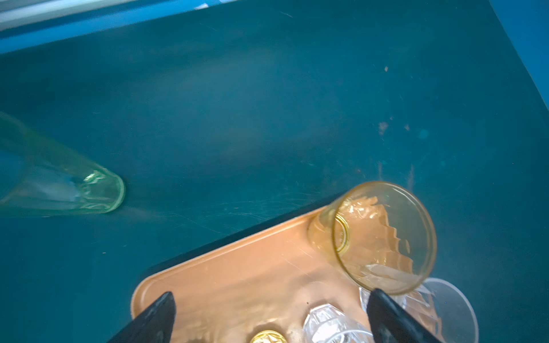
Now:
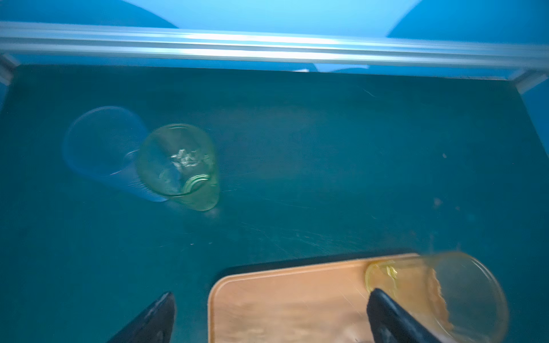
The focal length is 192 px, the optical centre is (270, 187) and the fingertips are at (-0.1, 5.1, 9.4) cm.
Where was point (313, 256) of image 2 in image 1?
[247, 227]
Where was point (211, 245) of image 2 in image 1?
[126, 248]
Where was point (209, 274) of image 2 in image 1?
[130, 279]
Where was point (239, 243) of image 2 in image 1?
[159, 236]
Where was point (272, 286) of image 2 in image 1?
[205, 272]
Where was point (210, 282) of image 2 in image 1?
[131, 289]
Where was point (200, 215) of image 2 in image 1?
[107, 217]
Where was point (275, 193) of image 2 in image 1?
[192, 169]
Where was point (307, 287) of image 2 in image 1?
[244, 263]
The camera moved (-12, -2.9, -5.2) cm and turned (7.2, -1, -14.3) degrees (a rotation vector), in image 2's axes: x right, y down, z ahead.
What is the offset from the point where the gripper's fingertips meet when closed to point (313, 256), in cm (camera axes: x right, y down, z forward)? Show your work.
Same point in image 1: (247, 227)
Lens distortion: small
Corrected for the turn = (247, 227) rotated by (-7.2, 1, 14.3) degrees = (237, 246)
Disparity in x = 237 - 313 = -76 px
Pixels from centre = 237 - 270 = -33 px
Depth = (focal length · move right - pixels from centre · move ahead) / disparity = (192 · (-12) - (-33) · (-5.2)) / (-76) = (-2304 - 171.6) / (-76) = -2475.6 / (-76) = 32.6 cm
Right of the camera ≈ 7.2 cm
Down from the camera ≈ 10.8 cm
Offset = (right, down, depth) - fingertips = (7.2, 10.8, 32.6) - (-0.1, 5.1, 9.4) = (7.3, 5.7, 23.2) cm
Between the fingers? no
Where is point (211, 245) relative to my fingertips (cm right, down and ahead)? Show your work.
Same point in image 1: (126, 248)
Lens distortion: small
Corrected for the turn = (126, 248) rotated by (-7.2, 1, 14.3) degrees = (112, 236)
Disparity in x = 112 - 211 = -99 px
Pixels from centre = 112 - 270 = -158 px
Depth = (focal length · move right - pixels from centre · move ahead) / disparity = (192 · (-12) - (-158) · (-5.2)) / (-99) = (-2304 - 821.6) / (-99) = -3125.6 / (-99) = 31.6 cm
Right of the camera ≈ -9.7 cm
Down from the camera ≈ 8.8 cm
Offset = (right, down, depth) - fingertips = (-9.7, 8.8, 31.6) - (-0.1, 5.1, 9.4) = (-9.6, 3.7, 22.2) cm
Between the fingers? no
